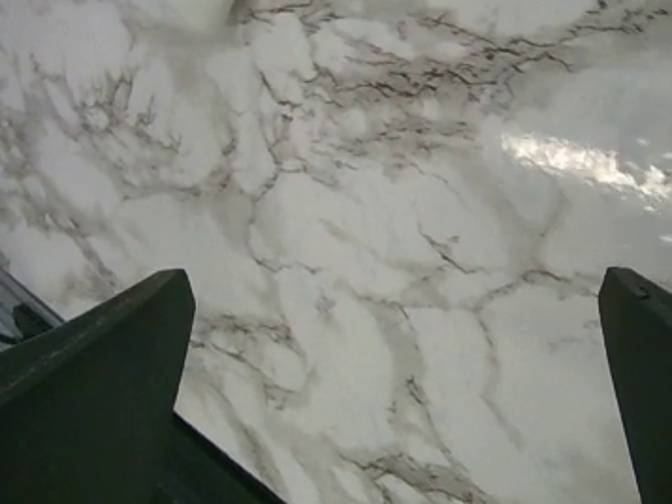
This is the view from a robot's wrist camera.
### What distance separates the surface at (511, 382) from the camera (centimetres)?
That's 27.6cm.

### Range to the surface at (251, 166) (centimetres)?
Roughly 36.8cm.

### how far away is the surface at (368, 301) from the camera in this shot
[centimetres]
32.9cm from the camera.

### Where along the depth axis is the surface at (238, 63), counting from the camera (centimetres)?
35.1cm, roughly.

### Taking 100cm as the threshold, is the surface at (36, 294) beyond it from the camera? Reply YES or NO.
NO

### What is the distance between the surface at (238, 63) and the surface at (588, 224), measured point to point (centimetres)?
I get 19.3cm.

